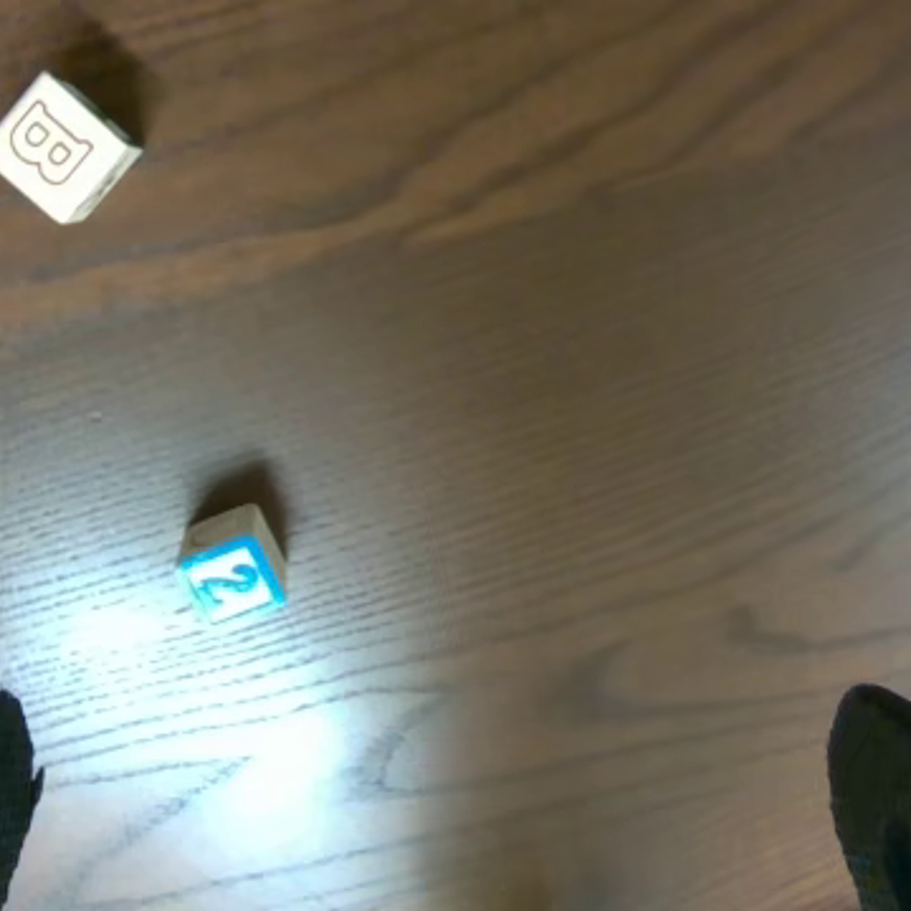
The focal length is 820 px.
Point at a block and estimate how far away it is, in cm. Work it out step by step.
Location: (61, 153)
Edge pixels: (23, 193), (95, 108)
Size in pixels = sqrt((95 - 23)**2 + (193 - 108)**2) = 111 px
Physical size ~ 3.2 cm
Distance = focal length * physical size / size in pixels = 820 * 3.2 / 111 = 23.6 cm
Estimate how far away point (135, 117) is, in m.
0.26
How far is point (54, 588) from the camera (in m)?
0.30
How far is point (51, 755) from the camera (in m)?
0.32
